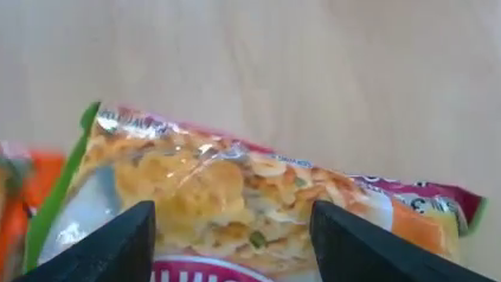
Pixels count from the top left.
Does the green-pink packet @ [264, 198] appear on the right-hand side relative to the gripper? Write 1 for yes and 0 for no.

1

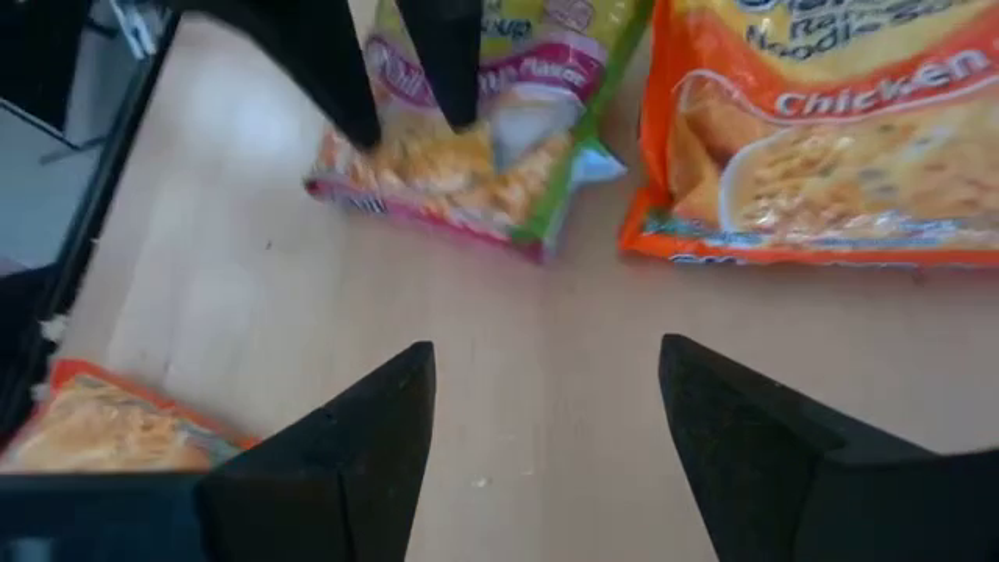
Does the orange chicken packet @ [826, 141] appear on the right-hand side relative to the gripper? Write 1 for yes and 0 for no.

1

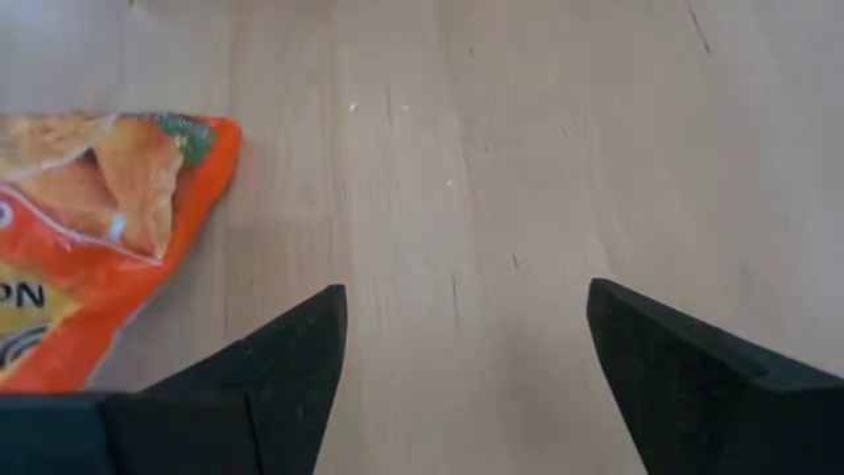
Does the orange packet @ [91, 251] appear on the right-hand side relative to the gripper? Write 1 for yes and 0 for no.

0

